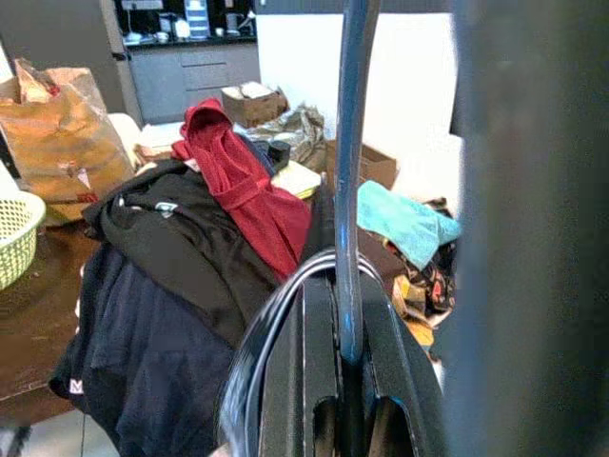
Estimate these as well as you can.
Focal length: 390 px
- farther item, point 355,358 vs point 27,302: Point 27,302
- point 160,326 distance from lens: 430 mm
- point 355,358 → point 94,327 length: 460 mm
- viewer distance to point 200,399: 426 mm
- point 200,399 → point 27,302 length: 353 mm
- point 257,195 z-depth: 479 mm
